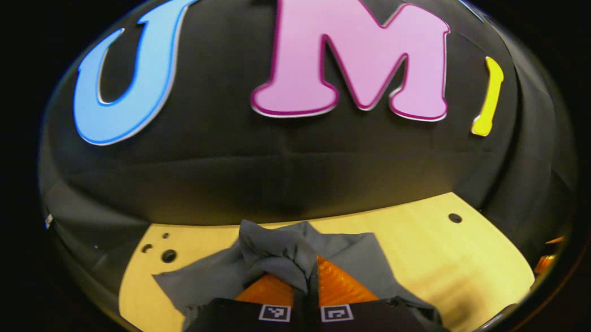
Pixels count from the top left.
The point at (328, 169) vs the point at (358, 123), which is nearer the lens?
point at (358, 123)
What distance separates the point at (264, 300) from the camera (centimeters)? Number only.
7.7
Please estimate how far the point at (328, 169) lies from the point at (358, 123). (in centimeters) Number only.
10.5
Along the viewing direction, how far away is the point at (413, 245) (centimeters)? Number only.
32.0
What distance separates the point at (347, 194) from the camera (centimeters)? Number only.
37.5
